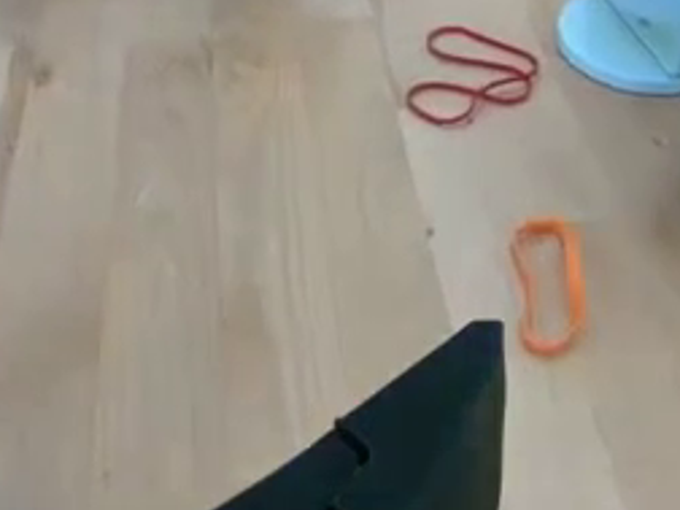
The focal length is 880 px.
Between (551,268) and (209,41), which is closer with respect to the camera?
(551,268)

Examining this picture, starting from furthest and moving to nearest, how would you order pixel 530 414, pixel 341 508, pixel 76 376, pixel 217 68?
pixel 217 68 > pixel 76 376 > pixel 530 414 > pixel 341 508

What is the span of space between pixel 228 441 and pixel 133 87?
8.90 inches

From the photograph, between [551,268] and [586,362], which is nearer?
[586,362]

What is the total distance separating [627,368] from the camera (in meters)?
0.348

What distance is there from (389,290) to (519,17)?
22.6cm

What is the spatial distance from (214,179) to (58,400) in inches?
5.02

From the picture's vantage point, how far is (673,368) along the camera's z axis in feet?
1.136

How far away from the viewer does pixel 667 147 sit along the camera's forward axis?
0.436 m

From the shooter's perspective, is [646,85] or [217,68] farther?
[217,68]

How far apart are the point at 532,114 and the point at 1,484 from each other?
11.51 inches

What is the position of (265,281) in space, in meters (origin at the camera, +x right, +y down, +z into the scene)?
(-0.029, 0.011, 0.393)

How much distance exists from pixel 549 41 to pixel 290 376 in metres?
0.267

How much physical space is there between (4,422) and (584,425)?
0.709 ft

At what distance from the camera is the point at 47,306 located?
393 mm

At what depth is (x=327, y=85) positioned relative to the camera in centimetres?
48.5

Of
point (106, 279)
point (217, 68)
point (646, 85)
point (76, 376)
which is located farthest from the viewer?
point (217, 68)

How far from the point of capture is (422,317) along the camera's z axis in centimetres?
37.4

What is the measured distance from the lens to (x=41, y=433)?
0.353 meters

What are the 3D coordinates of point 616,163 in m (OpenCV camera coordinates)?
(0.142, -0.047, 0.431)

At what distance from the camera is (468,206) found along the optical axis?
1.368ft

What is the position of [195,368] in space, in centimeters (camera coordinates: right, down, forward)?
(-5.4, 4.4, 36.7)

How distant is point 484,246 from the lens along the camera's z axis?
399 millimetres
